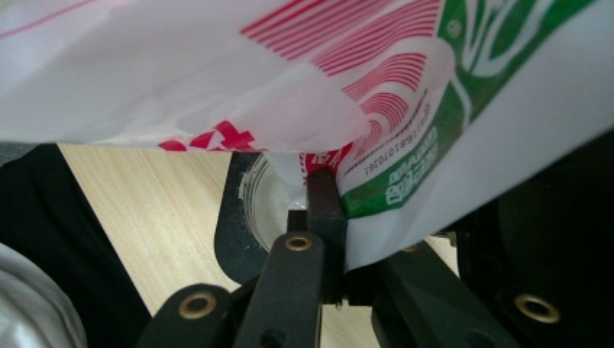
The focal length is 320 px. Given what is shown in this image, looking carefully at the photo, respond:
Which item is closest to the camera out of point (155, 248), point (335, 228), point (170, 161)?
point (335, 228)

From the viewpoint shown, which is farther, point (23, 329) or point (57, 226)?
point (57, 226)

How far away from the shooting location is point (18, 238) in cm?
29.2

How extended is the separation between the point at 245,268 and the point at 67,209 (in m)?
0.289

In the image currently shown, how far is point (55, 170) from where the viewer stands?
32.8 centimetres

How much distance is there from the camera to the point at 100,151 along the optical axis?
23.8cm

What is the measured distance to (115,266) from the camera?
11.41 inches

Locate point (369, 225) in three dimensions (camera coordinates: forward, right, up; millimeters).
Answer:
(73, 15, -12)

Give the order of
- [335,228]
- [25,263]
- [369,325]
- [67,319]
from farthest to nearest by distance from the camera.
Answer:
[25,263] → [67,319] → [369,325] → [335,228]

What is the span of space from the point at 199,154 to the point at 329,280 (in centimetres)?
17.2

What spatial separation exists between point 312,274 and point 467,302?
2.8 cm

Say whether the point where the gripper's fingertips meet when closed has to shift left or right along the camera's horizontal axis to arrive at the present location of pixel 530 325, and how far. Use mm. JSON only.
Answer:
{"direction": "right", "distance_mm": 29}

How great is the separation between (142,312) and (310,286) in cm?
28.8

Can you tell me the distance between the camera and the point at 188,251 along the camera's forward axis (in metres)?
0.204

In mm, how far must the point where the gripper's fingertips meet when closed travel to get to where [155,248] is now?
151

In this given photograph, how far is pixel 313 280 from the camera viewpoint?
61 millimetres

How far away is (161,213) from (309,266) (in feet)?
0.593

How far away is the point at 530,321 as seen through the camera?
54mm

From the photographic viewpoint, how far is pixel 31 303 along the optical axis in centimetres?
23.5

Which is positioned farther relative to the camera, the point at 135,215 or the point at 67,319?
the point at 67,319

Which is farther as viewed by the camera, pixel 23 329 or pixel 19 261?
pixel 19 261

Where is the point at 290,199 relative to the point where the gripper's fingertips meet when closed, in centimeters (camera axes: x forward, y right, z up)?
(1.6, -1.5, -0.4)

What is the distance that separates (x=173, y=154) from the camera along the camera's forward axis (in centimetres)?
23.0

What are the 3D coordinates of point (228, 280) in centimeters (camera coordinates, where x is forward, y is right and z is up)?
(19.5, -4.9, -6.6)

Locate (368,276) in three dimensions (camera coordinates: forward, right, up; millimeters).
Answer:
(78, 15, -26)

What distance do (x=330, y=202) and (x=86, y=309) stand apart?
0.988 feet

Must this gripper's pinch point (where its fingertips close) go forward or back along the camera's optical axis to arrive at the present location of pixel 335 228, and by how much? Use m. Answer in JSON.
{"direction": "back", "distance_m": 0.033}
